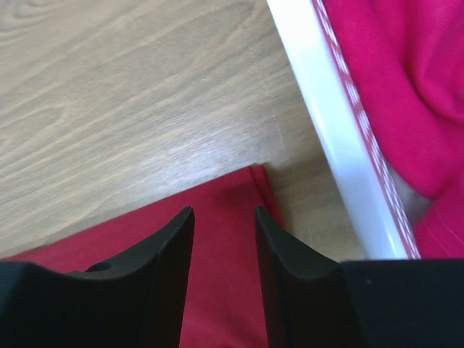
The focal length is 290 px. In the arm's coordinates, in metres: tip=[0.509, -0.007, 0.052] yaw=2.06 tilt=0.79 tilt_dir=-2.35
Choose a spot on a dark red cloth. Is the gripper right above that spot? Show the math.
Dark red cloth: pixel (225, 315)
Spot straight below the gripper: (238, 202)
Error right in the image ≈ -0.011 m
Error up in the image ≈ -0.079 m
Image right, in the arm's axes = (cos(yaw), sin(yaw)) = (cos(2.06), sin(2.06)) = (-0.470, 0.883)
Image up, in the arm's axes = (-sin(yaw), cos(yaw)) = (-0.883, -0.470)
Move = error right × image right + error up × image up = -0.011 × (-0.470, 0.883) + (-0.079) × (-0.883, -0.470) = (0.075, 0.027) m
Target = tip + move = (0.509, -0.007) + (0.075, 0.027) = (0.584, 0.020) m
Length of the move = √(0.075² + 0.027²) = 0.080 m
Lined up (within 0.02 m)? 0.080 ≥ 0.02, so no
